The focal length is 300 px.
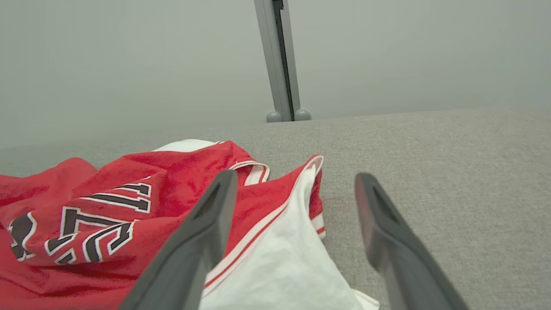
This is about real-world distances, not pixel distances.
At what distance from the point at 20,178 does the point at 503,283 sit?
0.455m

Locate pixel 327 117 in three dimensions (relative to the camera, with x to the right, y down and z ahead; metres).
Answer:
(0.124, -0.090, 0.710)

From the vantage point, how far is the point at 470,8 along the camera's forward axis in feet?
1.763

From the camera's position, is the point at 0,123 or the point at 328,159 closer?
the point at 328,159

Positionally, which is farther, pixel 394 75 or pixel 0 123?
pixel 0 123

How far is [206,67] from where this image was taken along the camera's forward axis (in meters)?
0.696

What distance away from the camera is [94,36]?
2.296ft

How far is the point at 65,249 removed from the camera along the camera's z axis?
0.211m

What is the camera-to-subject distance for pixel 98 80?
762mm

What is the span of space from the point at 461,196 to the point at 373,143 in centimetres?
11.7

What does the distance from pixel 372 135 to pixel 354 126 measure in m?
0.037

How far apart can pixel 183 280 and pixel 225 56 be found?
2.169 ft

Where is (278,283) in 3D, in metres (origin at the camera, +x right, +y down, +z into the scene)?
(0.002, 0.082, 0.189)

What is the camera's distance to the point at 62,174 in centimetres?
34.8

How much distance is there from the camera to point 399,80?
2.081ft

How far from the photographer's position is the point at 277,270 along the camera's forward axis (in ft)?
0.631

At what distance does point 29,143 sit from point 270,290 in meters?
1.028

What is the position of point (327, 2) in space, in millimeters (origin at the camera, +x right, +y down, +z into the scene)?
(102, -294, 580)

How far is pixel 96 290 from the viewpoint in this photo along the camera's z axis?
0.218 m

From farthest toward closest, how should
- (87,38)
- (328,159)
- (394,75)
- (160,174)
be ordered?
(87,38), (394,75), (328,159), (160,174)

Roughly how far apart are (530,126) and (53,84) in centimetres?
98.2

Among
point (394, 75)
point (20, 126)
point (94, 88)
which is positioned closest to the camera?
point (394, 75)

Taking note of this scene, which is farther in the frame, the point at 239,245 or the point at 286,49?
the point at 286,49
